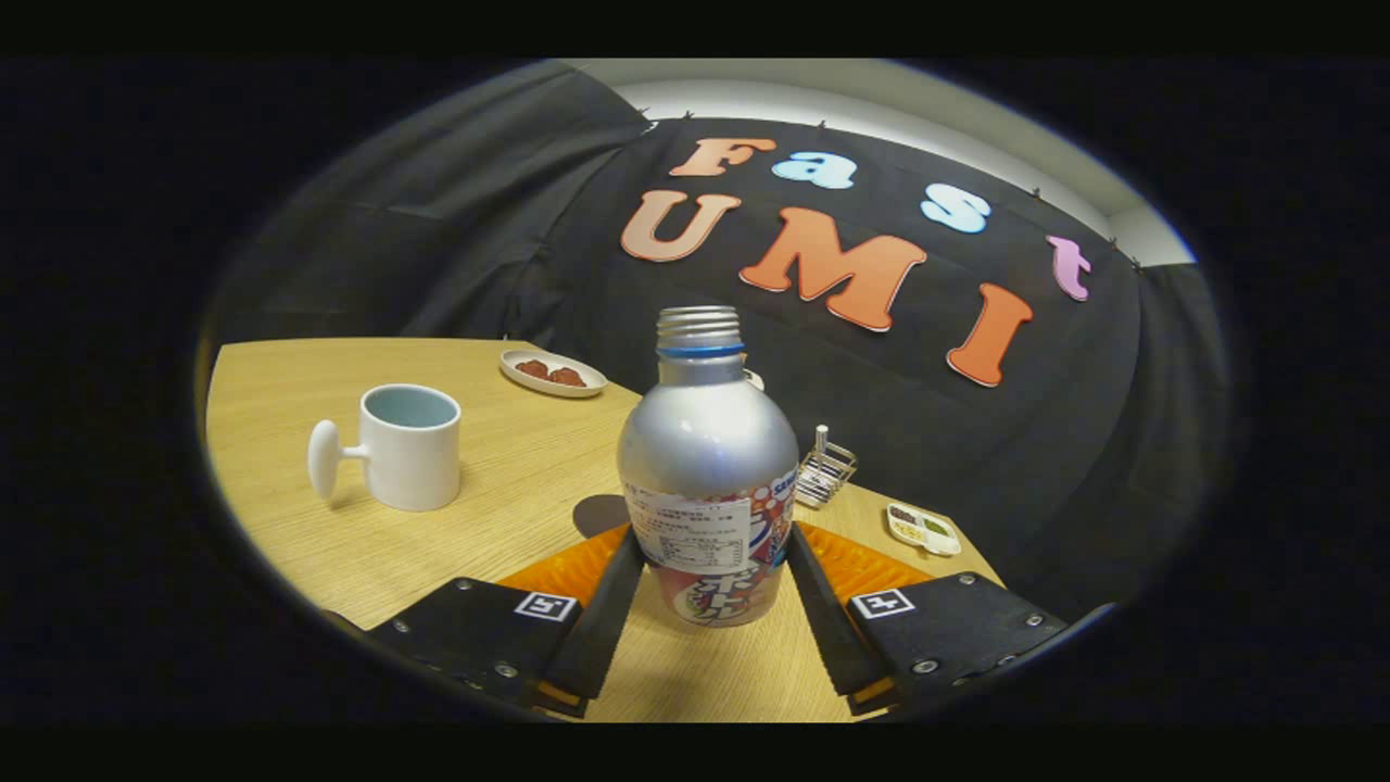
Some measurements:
(1) If an ultrasonic sensor beside the lens pinged both, which echo would return last: the bottle seen at (707, 443) or the white cup?
Solution: the white cup
(2) A robot reported the white cup as the more distant object compared with the bottle seen at (707, 443). Was that report accurate?
Solution: yes
(3) Working rightmost-first in the camera view, which should be grasped before the other, the bottle seen at (707, 443) or the white cup?
Solution: the bottle
(4) For someone standing opposite the camera and facing it, is the white cup to their left or right of the bottle seen at (707, 443)?
Solution: right
